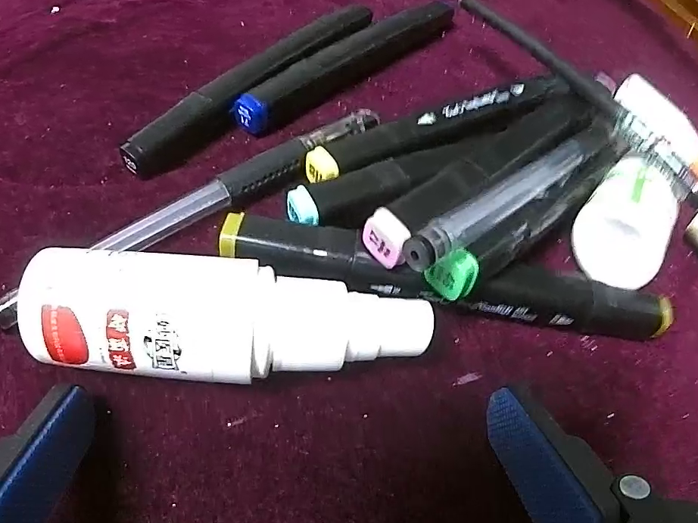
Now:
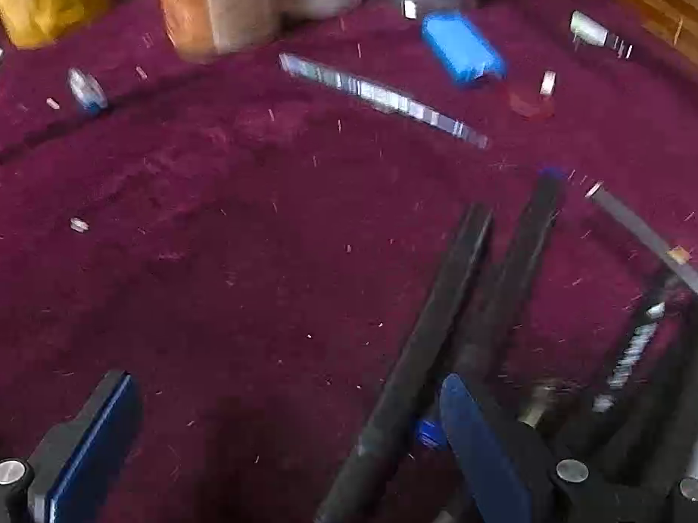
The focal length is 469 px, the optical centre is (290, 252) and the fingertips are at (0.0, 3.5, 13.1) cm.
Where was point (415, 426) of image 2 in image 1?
[234, 101]
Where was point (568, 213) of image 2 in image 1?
[460, 37]
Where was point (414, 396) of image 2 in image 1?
[244, 87]
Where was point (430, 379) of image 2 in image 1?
[260, 79]
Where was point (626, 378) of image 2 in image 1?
[464, 112]
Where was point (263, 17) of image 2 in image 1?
out of view
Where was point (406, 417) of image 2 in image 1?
[232, 96]
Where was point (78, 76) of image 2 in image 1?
out of view
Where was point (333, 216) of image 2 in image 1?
[243, 12]
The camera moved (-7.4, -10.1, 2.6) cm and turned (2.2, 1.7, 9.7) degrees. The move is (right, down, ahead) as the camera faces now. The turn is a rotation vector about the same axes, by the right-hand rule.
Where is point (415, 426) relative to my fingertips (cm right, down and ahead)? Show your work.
Same point in image 1: (234, 101)
Lens distortion: large, but it mostly cancels out here
With the camera's turn undone = (234, 101) rotated by (-2.2, -1.7, -9.7) degrees = (198, 133)
Disparity in y = 133 - 426 = -293 px
Pixels from centre = 133 - 252 = -119 px
Depth = (focal length * move down - pixels from centre * move ahead) / disparity = (469 * (-10.1) - (-119) * 2.6) / (-293) = (-4736.9 - (-309.4)) / (-293) = -4427.5 / (-293) = 15.1 cm
Right of the camera ≈ 4.3 cm
Down from the camera ≈ 6.0 cm
From the fingertips = (right, down, depth) - fingertips = (4.3, 6.0, 15.1) - (0.0, 3.5, 13.1) = (4.3, 2.5, 2.0) cm
Between the fingers? no
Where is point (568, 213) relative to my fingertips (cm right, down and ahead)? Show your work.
Same point in image 1: (460, 37)
Lens distortion: too large to triangulate
Estimated depth ≈ 20.3 cm
Right of the camera ≈ 13.9 cm
Down from the camera ≈ -2.0 cm
From the fingertips = (right, down, depth) - fingertips = (13.9, -2.0, 20.3) - (0.0, 3.5, 13.1) = (13.9, -5.5, 7.2) cm
Between the fingers? no
